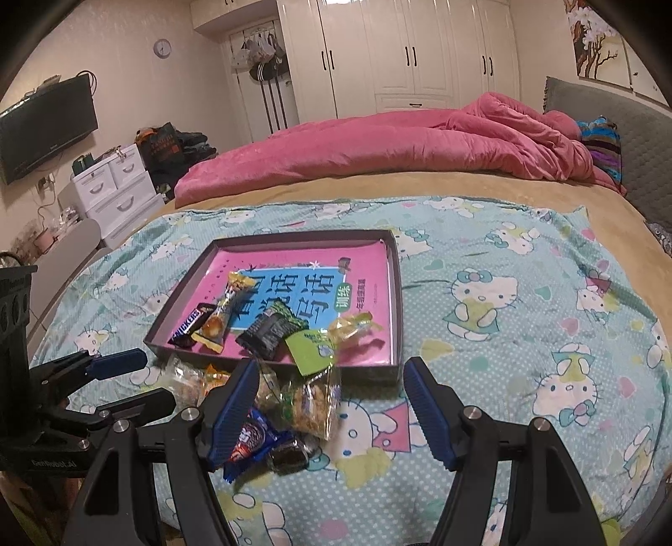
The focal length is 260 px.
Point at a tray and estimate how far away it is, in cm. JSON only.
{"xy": [325, 274], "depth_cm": 35.4}
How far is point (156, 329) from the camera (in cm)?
28.2
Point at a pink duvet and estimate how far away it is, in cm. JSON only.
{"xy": [495, 133], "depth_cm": 63.6}
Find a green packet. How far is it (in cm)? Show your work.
Location: (311, 349)
Edges: (293, 359), (329, 341)
Size in the image = sqrt((329 - 293)^2 + (359 - 341)^2) = 40 px
Real size: about 3.8 cm
Depth = focal length * real size / size in the image = 260 * 3.8 / 40 = 24.7 cm
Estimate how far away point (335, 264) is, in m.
0.365
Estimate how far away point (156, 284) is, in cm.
39.5
